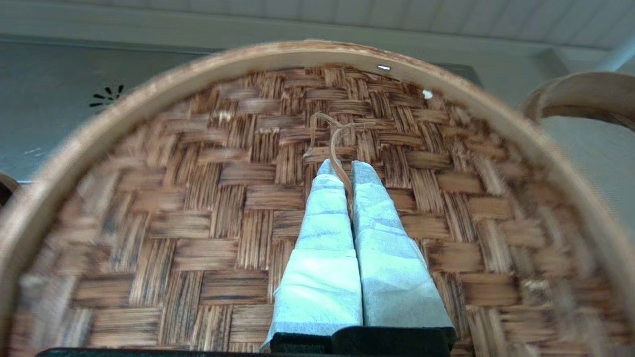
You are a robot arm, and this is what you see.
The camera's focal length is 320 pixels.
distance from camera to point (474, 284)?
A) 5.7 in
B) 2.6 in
A)
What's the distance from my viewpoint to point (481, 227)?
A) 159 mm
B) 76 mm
A)
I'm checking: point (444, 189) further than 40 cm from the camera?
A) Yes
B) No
B)
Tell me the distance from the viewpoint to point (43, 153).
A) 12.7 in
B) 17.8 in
B)
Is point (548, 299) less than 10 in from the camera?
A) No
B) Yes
B)
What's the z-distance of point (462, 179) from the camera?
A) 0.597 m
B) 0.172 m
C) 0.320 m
B)
